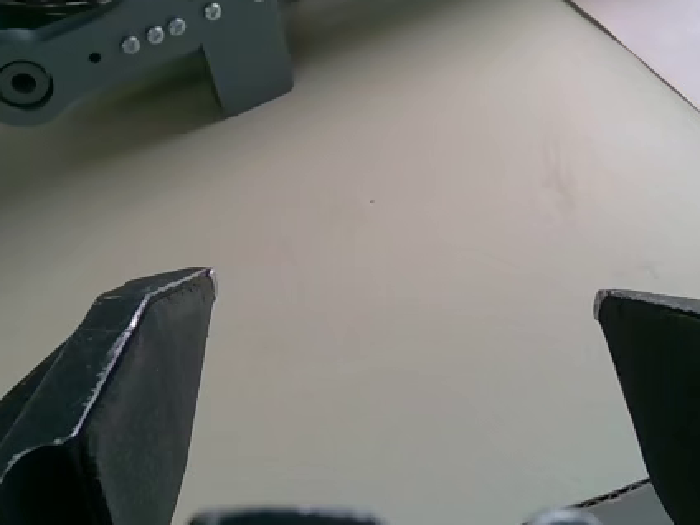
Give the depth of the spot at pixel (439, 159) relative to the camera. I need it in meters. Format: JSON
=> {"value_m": 0.286}
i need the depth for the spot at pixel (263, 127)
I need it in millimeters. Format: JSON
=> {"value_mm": 308}
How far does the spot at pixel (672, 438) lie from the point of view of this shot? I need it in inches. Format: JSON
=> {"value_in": 3.3}
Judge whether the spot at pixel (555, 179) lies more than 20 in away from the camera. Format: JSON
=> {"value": false}
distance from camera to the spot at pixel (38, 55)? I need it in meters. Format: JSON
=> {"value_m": 0.244}
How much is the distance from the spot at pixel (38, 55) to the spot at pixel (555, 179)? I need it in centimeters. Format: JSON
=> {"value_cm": 20.9}
